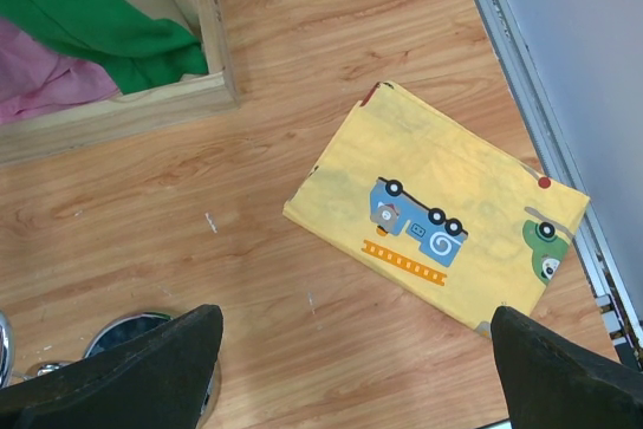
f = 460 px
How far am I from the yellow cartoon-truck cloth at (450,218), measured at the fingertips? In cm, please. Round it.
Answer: 36 centimeters
